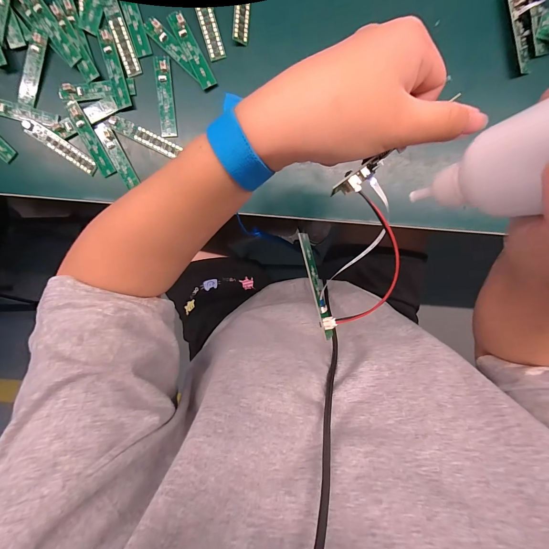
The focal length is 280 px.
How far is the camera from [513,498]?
16.7cm

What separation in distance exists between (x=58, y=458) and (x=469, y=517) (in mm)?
228

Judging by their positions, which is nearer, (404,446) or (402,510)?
(402,510)

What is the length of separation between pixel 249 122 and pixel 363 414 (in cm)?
21.7

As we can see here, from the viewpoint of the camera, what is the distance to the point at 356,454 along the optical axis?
0.192m

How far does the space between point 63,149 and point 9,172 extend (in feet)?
0.969

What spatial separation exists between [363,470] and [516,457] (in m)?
0.098

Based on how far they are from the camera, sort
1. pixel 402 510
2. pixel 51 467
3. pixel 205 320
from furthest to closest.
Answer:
pixel 205 320 → pixel 402 510 → pixel 51 467

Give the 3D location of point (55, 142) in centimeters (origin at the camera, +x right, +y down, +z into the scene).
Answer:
(-25.3, -15.2, 32.1)

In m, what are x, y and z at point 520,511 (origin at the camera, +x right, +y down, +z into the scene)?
(0.144, 0.139, 0.163)

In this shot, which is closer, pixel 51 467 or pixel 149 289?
pixel 51 467

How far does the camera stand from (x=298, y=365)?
0.237 m

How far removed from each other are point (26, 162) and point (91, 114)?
1.078ft

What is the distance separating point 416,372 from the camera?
232mm

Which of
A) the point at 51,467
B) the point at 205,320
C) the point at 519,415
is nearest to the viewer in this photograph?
the point at 51,467

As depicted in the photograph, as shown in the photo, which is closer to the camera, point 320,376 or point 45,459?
point 45,459

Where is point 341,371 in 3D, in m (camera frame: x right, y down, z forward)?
(0.060, 0.087, 0.249)

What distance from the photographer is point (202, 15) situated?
30.0 centimetres

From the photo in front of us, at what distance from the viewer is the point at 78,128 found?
31.5 centimetres

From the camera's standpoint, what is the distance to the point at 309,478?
179mm

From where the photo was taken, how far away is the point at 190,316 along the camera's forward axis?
1.687 ft

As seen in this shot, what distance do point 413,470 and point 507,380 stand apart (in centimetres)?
13.4

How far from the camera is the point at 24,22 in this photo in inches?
12.01
